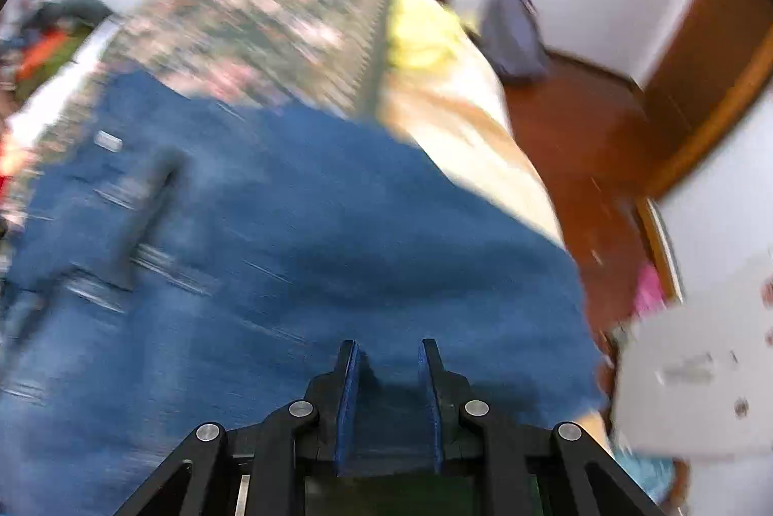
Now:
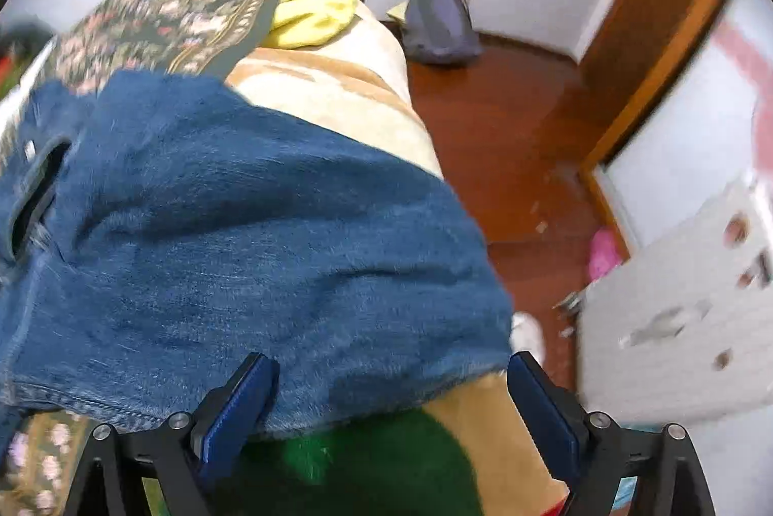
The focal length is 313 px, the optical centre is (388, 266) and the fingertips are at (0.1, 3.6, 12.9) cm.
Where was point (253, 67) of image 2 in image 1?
[407, 113]
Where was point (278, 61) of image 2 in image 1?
[423, 105]
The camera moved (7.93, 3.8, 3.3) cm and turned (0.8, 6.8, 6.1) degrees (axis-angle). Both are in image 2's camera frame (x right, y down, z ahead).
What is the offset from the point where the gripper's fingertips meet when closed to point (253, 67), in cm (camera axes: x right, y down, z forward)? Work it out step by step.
Same point in image 1: (407, 113)
Lens distortion: too large to triangulate
Estimated depth ~ 18.6 cm
Right of the camera ~ -10.3 cm
Down from the camera ~ -15.1 cm
Offset = (right, down, depth) - fingertips = (-10.3, -15.1, 18.6) - (0.1, 3.6, 12.9) = (-10.4, -18.7, 5.7) cm
Would closing now pinch that exact spot? no
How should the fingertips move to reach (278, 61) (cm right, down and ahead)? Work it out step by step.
Same point in image 1: (423, 105)
Lens distortion: too large to triangulate
Estimated depth ~ 21.2 cm
Right of the camera ~ -9.3 cm
Down from the camera ~ -17.4 cm
Offset = (right, down, depth) - fingertips = (-9.3, -17.4, 21.2) - (0.1, 3.6, 12.9) = (-9.4, -21.0, 8.3) cm
Would closing now pinch that exact spot? no
